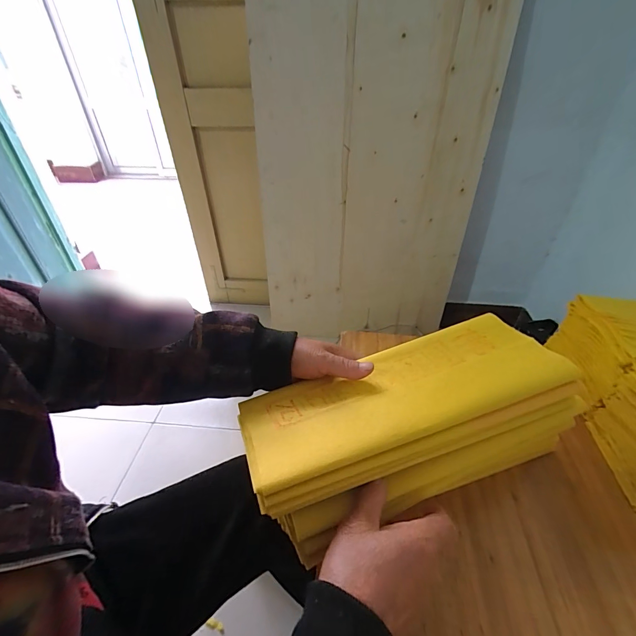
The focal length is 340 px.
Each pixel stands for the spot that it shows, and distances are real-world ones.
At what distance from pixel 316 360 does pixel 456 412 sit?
0.135m

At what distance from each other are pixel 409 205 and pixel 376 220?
10.4cm

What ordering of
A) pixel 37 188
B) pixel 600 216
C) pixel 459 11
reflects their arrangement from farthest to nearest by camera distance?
pixel 37 188 → pixel 600 216 → pixel 459 11

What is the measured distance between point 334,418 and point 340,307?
2.859 feet

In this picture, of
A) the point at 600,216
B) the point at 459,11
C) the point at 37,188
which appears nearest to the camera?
the point at 459,11

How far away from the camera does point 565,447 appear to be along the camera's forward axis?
1.437 ft

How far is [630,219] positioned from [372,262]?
2.549 feet

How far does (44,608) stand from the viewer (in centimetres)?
21.8

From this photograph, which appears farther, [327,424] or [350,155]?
[350,155]

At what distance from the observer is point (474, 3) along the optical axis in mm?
776

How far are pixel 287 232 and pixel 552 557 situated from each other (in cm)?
96.2

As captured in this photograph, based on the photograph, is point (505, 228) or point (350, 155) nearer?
point (350, 155)

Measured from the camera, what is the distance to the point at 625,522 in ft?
1.215

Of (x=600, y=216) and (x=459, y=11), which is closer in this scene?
(x=459, y=11)

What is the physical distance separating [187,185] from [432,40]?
772 millimetres

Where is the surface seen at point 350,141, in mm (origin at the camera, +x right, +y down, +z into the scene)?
(87, -469, 902)

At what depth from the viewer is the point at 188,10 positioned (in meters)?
0.784

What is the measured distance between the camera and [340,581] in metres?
0.219

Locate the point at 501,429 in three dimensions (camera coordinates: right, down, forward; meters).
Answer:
(0.173, 0.105, 0.320)

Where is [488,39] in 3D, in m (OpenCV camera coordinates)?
(0.407, -0.663, 0.808)

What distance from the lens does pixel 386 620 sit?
212mm

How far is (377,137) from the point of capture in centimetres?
90.0

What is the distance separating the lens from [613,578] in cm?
32.9
